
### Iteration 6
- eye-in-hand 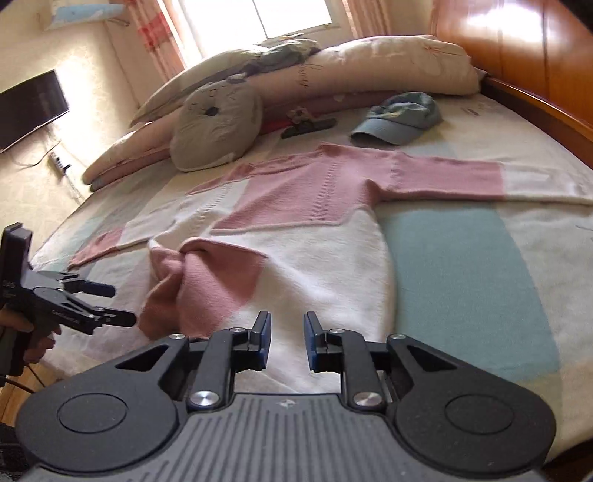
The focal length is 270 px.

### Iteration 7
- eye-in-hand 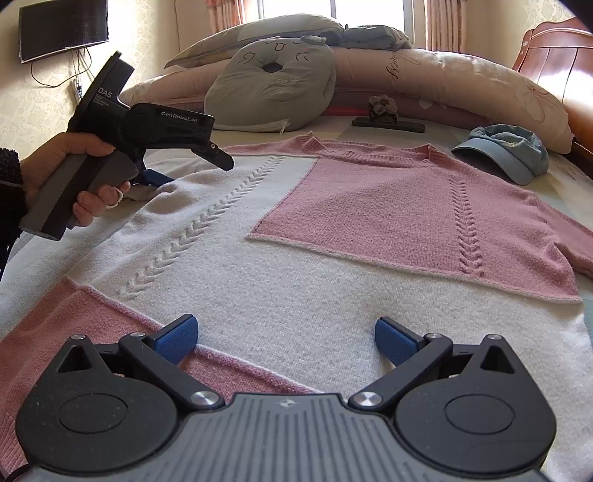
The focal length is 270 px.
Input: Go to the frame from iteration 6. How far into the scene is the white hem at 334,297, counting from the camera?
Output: Approximately 10.7 inches.
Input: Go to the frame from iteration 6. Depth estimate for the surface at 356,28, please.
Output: Somewhere near 65.7 inches.
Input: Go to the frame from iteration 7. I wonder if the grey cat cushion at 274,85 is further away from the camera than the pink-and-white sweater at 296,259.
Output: yes
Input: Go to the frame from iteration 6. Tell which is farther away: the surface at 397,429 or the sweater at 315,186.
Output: My answer is the sweater at 315,186.
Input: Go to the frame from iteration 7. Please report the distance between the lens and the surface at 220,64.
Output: 29.1 inches from the camera.
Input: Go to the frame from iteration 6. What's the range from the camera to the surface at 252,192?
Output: Maybe 20.2 inches.
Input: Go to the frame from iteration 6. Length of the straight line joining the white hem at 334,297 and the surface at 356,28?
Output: I'd say 96.0 inches.
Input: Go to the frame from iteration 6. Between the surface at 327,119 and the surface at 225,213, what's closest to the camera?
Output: It's the surface at 225,213.
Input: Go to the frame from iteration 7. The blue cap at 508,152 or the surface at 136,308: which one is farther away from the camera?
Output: The blue cap at 508,152, it's more distant.
